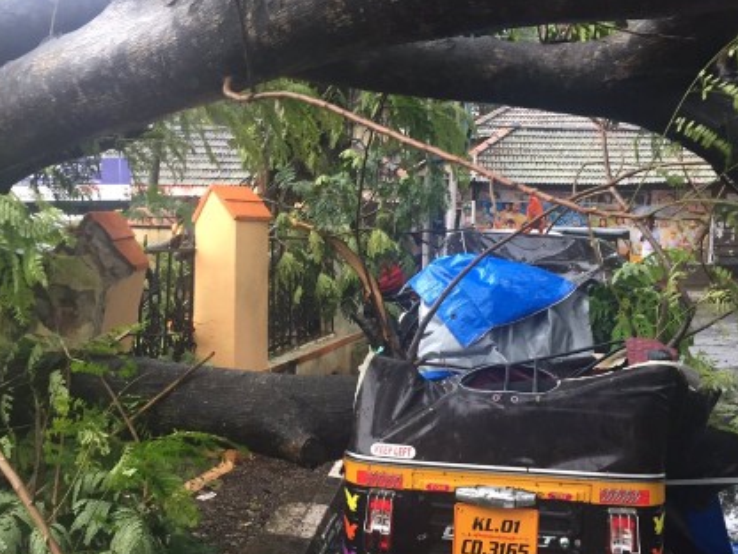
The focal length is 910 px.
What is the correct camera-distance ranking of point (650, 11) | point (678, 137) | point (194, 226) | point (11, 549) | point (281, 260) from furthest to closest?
point (281, 260) > point (194, 226) > point (678, 137) > point (11, 549) > point (650, 11)

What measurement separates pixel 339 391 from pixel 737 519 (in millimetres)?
3970

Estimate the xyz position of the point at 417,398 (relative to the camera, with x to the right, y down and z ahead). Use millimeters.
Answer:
(224, 559, 4175)

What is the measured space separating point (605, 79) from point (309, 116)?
1456 mm

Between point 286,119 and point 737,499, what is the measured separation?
5201 millimetres

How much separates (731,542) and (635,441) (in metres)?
2.59

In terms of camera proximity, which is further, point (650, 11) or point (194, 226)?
point (194, 226)

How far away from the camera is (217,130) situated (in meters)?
4.65

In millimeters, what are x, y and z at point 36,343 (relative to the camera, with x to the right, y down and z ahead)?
(-1428, 287, 3922)

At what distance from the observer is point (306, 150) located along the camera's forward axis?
15.8 ft

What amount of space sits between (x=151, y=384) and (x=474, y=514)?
5.24 feet

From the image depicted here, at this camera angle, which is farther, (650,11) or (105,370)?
(105,370)

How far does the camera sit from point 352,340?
11.4 metres

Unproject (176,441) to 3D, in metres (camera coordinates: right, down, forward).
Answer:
(-0.74, 0.63, 3.47)

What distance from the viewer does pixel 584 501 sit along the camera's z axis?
393cm

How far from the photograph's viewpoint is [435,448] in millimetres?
4067

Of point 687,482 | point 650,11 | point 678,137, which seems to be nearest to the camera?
point 650,11

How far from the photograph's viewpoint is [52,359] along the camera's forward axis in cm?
402

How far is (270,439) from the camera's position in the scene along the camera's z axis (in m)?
4.02

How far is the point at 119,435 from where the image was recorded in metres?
4.05

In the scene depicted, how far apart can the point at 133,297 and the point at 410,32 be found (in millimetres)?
4364

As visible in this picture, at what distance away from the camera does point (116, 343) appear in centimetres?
452

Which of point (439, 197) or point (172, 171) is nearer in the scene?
point (172, 171)
